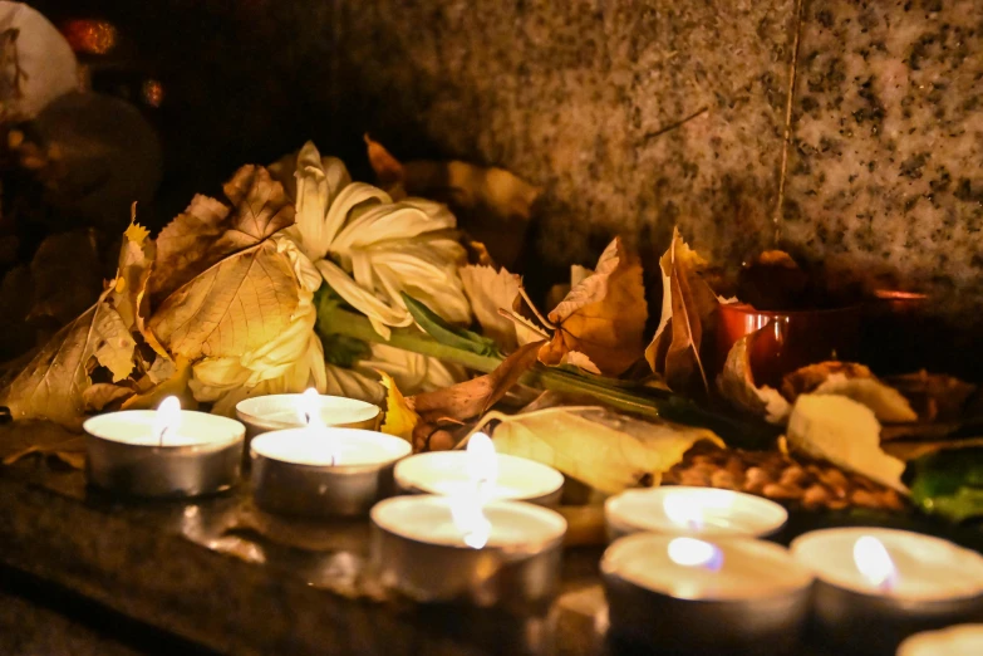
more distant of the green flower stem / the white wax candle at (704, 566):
the green flower stem
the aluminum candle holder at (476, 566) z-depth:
28.1 cm
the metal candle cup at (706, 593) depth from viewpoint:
26.5 cm
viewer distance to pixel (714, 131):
38.6 cm
